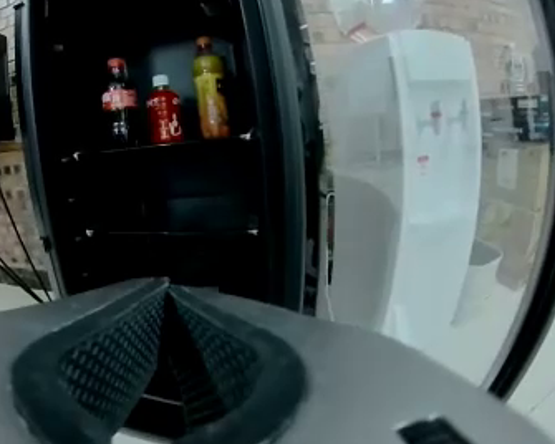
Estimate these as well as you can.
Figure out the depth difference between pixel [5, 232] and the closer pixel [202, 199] Depth difference is 17.3cm.
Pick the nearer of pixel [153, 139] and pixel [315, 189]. That's pixel [315, 189].
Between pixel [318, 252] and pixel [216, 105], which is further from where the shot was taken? That would be pixel [216, 105].
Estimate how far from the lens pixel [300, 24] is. Looks like 19.1cm.
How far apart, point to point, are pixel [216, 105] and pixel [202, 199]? My estimate is 25.2cm.
